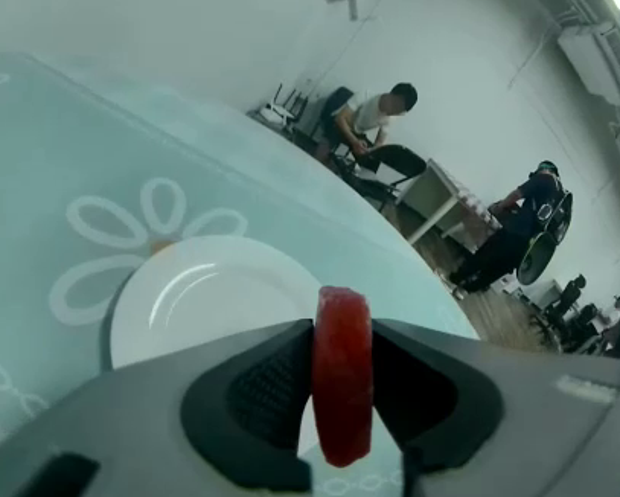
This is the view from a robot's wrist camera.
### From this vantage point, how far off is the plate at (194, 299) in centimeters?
14.5

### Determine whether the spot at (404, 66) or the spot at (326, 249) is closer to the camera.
spot at (326, 249)

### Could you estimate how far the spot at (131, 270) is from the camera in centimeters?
13.2

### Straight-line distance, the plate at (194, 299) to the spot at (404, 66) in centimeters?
262.4

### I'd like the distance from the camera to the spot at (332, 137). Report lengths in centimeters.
163.4

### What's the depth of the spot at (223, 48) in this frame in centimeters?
72.2

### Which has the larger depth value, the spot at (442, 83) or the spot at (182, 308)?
spot at (442, 83)

